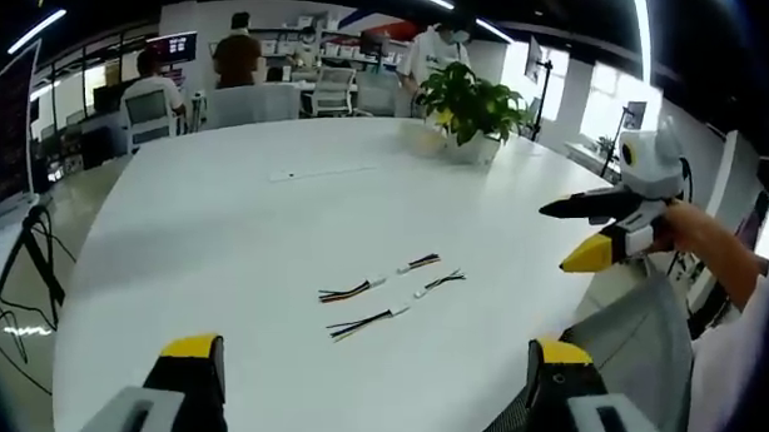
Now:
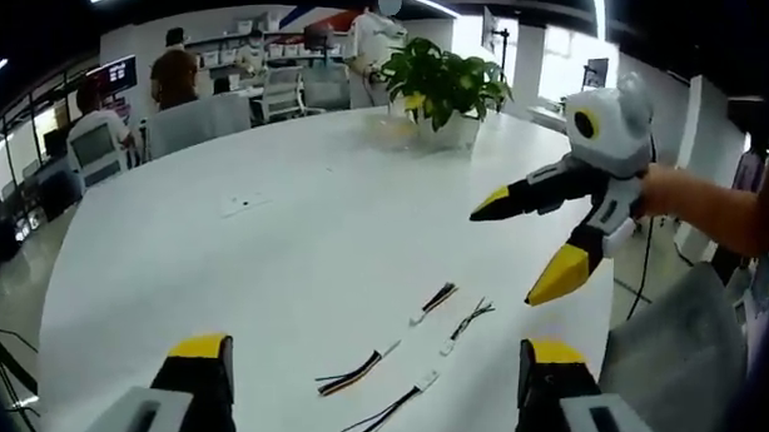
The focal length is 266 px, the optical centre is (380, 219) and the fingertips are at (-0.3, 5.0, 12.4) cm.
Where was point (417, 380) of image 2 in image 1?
[392, 306]
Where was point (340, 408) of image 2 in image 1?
[329, 312]
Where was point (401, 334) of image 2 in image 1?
[388, 275]
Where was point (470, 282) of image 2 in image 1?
[451, 256]
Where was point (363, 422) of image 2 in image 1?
[344, 324]
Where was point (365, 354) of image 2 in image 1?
[358, 282]
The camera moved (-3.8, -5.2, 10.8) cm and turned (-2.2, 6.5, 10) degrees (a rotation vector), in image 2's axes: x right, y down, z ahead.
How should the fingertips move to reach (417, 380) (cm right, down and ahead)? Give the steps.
In image 1: (392, 306)
Lens distortion: too large to triangulate
Depth by eye ≈ 20.8 cm
Right of the camera ≈ 3.4 cm
Down from the camera ≈ 14.6 cm
From the fingertips = (right, down, depth) - fingertips = (3.4, 14.6, 20.8) - (-0.3, 5.0, 12.4) = (3.7, 9.6, 8.4) cm
Between the fingers? no
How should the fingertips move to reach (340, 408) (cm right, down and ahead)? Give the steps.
In image 1: (329, 312)
Lens distortion: too large to triangulate
Depth by eye ≈ 18.0 cm
Right of the camera ≈ -3.4 cm
Down from the camera ≈ 15.9 cm
From the fingertips = (right, down, depth) - fingertips = (-3.4, 15.9, 18.0) - (-0.3, 5.0, 12.4) = (-3.1, 10.9, 5.6) cm
Between the fingers? no
